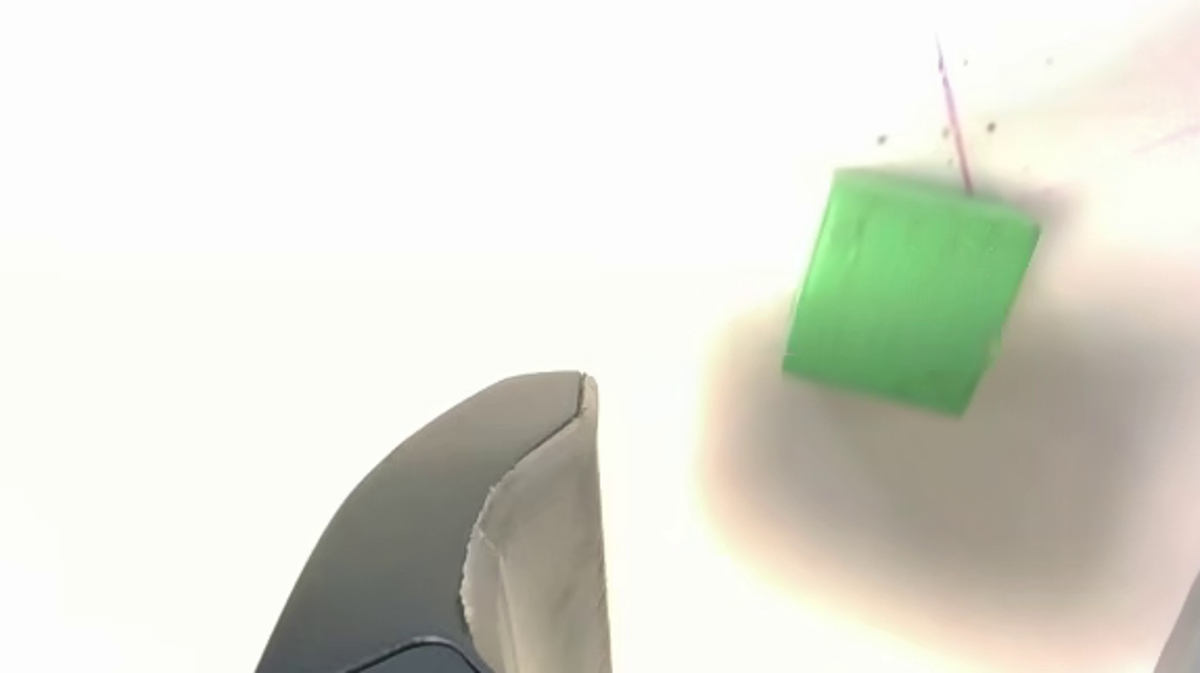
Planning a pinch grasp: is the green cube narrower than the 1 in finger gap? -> No.
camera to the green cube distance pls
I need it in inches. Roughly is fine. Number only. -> 6
